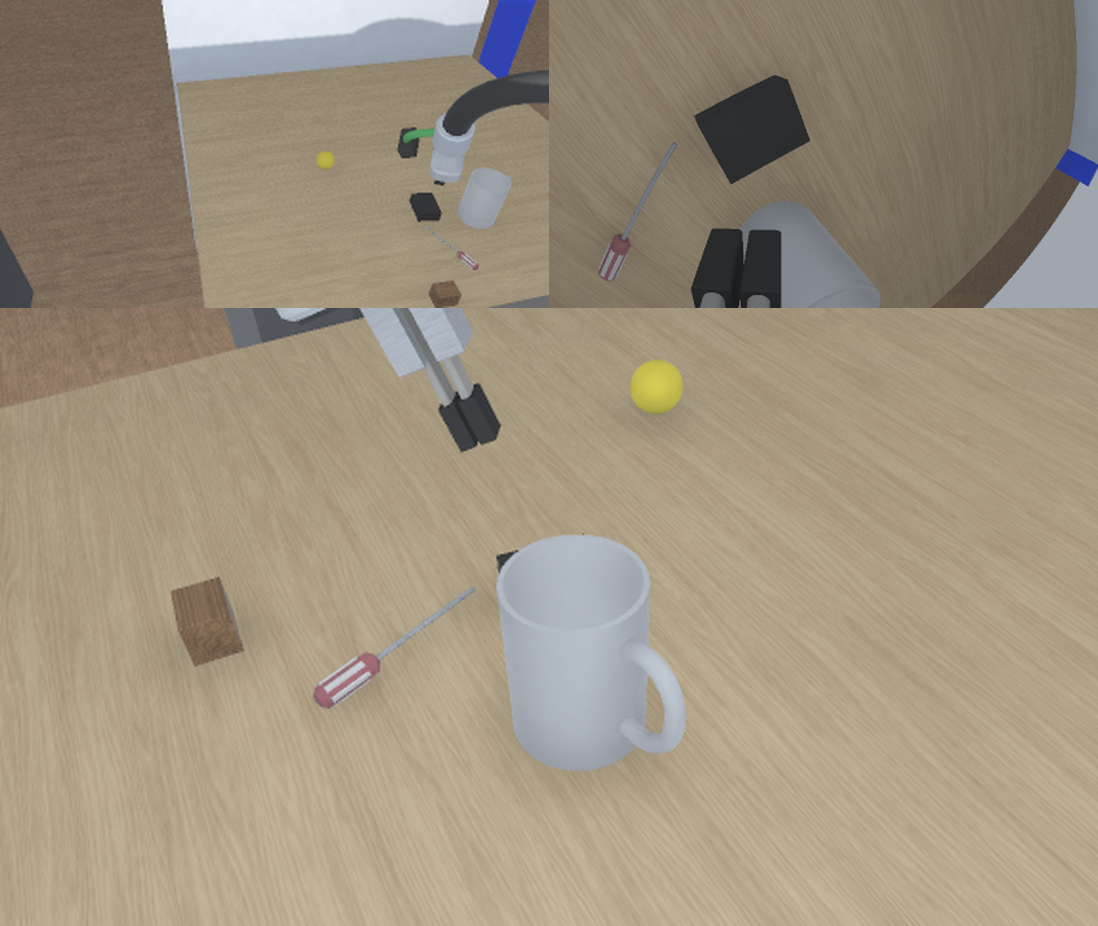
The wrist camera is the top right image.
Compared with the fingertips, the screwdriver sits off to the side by 10.4 centimetres left.
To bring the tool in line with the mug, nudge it right.
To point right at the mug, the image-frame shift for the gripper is down.
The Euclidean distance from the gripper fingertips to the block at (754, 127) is 10.0 centimetres.
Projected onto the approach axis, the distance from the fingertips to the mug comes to 4.9 centimetres.
